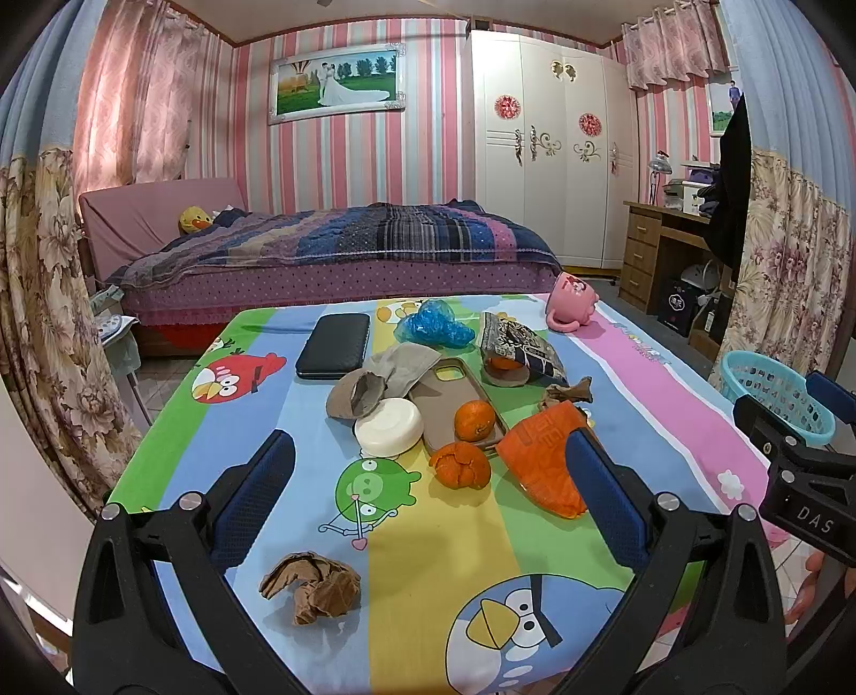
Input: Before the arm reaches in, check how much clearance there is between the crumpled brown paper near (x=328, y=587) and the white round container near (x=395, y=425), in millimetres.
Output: 115 millimeters
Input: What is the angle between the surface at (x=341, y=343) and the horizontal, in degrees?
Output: 1 degree
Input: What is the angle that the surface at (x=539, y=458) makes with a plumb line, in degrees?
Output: 31 degrees
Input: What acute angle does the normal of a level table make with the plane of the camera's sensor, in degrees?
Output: 29 degrees
